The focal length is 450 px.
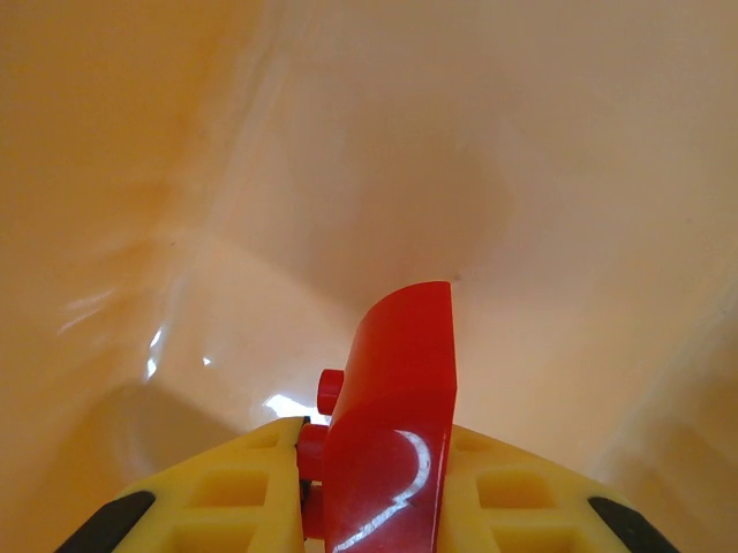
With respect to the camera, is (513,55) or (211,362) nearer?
(513,55)

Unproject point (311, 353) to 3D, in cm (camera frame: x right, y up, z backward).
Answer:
(-1.4, -2.0, -12.3)

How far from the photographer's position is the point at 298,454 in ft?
0.247

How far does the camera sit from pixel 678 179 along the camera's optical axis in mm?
105

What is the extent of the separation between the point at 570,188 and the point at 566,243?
0.044ft

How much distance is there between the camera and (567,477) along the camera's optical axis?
67 mm

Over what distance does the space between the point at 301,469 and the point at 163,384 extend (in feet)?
0.227

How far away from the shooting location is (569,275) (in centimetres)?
11.4

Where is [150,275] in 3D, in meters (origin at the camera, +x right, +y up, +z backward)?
(-0.054, 0.000, -0.114)

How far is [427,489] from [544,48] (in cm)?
9.2

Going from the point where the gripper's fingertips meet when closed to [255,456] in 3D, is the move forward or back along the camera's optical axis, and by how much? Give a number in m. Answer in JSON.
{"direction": "back", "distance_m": 0.020}

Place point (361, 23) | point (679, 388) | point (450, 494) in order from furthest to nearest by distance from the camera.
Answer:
point (679, 388)
point (361, 23)
point (450, 494)

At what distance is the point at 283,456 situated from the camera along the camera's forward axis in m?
0.074

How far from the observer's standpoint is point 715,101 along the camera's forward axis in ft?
0.328

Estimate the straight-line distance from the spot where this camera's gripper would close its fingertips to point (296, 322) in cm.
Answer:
4.0

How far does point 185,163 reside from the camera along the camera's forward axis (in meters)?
0.105

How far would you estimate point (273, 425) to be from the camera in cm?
8.6

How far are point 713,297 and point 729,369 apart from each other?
0.059 feet

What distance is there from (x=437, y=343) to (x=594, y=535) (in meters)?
0.035

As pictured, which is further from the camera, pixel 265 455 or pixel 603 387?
pixel 603 387

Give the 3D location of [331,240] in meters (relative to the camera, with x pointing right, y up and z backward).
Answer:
(-0.008, 0.009, -0.114)

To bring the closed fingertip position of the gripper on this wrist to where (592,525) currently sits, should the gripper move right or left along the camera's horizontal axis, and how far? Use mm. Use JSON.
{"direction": "right", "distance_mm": 27}

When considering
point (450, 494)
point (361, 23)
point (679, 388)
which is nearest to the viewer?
point (450, 494)

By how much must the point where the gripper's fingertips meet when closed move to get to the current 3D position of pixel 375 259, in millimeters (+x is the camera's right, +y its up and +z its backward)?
(2, 39, -21)

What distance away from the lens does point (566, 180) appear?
0.107 m

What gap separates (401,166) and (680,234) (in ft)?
0.229
